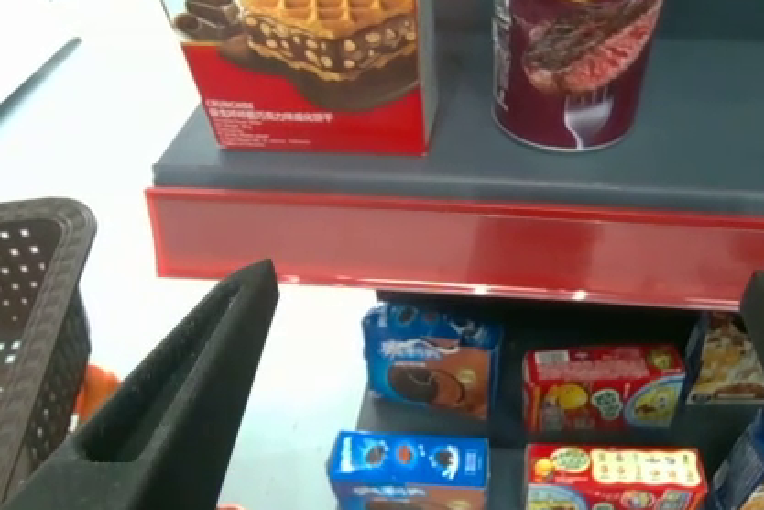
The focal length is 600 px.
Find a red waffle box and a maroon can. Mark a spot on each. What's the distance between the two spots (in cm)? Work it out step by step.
Red waffle box: pixel (308, 54), depth ≈ 22.6 cm
Maroon can: pixel (574, 28), depth ≈ 21.7 cm
Offset in the image plane ≈ 9.9 cm
Depth offset = 22.6 − 21.7 = 0.9 cm
Distance = √(offset in the image plane² + depth offset²) = √(9.9² + 0.9²) = 9.9 cm
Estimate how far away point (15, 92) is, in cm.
198.5
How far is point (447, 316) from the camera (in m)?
0.587
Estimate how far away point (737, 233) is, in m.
0.233
